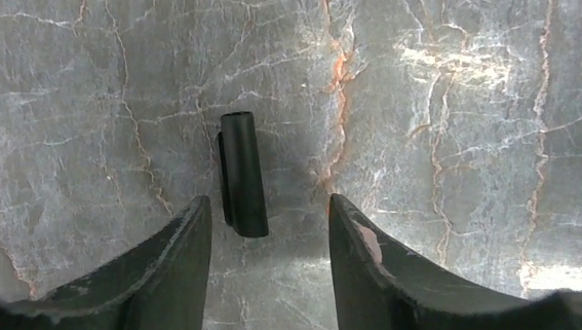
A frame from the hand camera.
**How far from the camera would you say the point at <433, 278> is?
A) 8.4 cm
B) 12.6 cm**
A) 8.4 cm

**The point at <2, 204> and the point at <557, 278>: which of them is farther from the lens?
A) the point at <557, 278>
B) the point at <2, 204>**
A) the point at <557, 278>

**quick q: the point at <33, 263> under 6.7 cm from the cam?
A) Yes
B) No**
B) No

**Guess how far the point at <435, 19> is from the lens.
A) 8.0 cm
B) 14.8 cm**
B) 14.8 cm

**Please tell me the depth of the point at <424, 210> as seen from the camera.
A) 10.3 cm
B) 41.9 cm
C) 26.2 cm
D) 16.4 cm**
D) 16.4 cm

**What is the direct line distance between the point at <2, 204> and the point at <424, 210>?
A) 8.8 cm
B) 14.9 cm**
B) 14.9 cm

